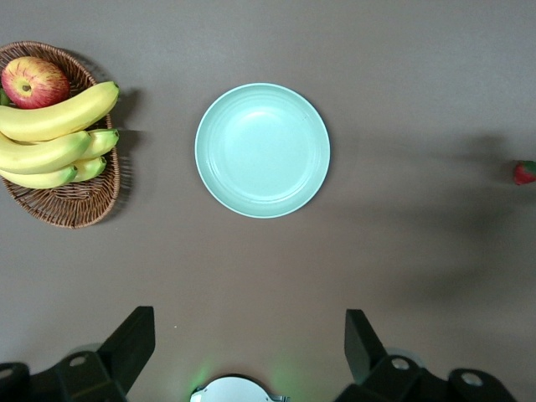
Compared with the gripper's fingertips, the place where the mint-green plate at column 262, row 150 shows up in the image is higher.
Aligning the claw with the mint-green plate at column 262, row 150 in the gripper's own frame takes 0.3 centimeters to the left and 11.5 centimeters up.
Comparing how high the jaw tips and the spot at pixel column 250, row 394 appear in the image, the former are higher.
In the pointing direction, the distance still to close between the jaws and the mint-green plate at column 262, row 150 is 34.4 centimeters.
